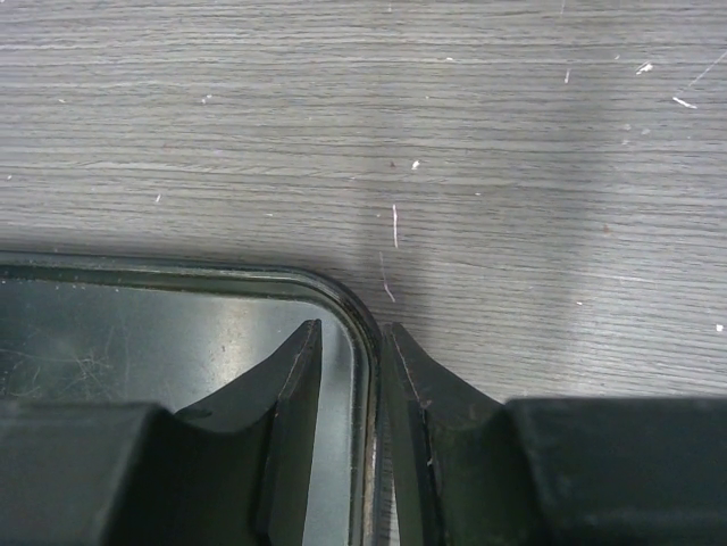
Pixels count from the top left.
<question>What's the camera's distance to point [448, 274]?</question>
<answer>17.5 centimeters</answer>
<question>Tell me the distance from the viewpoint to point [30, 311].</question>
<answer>21.2 centimeters</answer>
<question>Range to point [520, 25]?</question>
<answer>16.3 centimeters</answer>
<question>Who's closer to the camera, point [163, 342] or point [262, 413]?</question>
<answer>point [262, 413]</answer>
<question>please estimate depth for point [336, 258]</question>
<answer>18.3 centimeters</answer>
